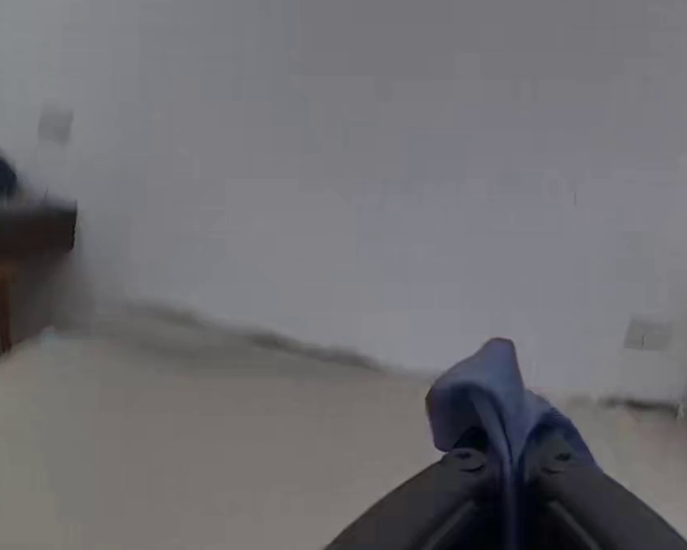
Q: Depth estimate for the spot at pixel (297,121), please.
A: 1.36m
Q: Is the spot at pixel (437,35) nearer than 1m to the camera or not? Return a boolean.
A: false
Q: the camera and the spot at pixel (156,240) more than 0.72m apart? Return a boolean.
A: true
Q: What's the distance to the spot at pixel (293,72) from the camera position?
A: 1.34m
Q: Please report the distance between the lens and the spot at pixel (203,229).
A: 1.46m
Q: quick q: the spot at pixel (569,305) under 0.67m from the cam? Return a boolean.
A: false
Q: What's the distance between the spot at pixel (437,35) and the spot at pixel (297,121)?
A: 0.49m
